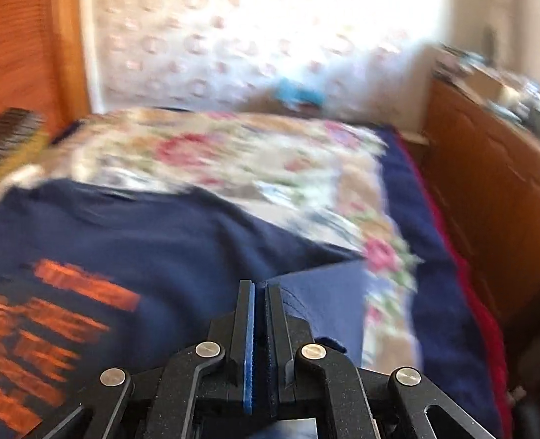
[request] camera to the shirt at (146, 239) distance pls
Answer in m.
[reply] 0.32
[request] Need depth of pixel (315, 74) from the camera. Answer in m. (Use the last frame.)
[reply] 1.83
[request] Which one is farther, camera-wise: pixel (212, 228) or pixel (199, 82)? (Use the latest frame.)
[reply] pixel (199, 82)
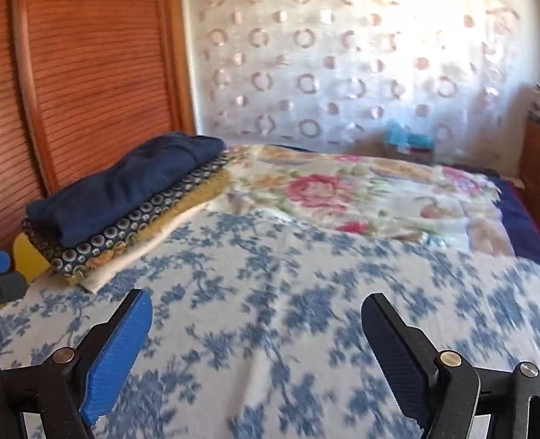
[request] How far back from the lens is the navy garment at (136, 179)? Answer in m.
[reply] 0.36
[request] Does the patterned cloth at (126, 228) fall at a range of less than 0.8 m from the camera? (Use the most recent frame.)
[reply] yes
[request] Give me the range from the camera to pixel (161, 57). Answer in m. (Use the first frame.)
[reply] 1.82
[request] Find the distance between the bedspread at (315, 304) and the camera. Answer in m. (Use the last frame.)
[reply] 0.29
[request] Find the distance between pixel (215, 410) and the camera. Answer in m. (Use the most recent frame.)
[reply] 0.20
